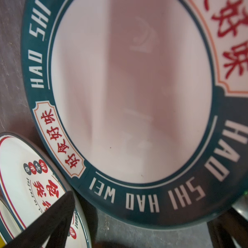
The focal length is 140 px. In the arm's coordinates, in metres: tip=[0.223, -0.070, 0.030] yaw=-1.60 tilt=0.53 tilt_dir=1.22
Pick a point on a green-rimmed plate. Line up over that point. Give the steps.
Green-rimmed plate: at (130, 96)
Going straight down, the gripper lands at: (145, 184)
Error right in the picture ≈ -0.016 m
Error up in the picture ≈ 0.062 m
Picture right, in the arm's axes = (cos(yaw), sin(yaw)) = (cos(-1.60), sin(-1.60)) = (-0.029, -1.000)
Picture up, in the arm's axes = (-sin(yaw), cos(yaw)) = (1.000, -0.029)
Move = error right × picture right + error up × picture up = -0.016 × (-0.029, -1.000) + 0.062 × (1.000, -0.029) = (0.062, 0.014) m
Goal = tip + move = (0.223, -0.070) + (0.062, 0.014) = (0.285, -0.056) m
Length of the move = √(0.062² + 0.014²) = 0.064 m
Already lined up (within 0.02 m)? 0.064 ≥ 0.02, so no
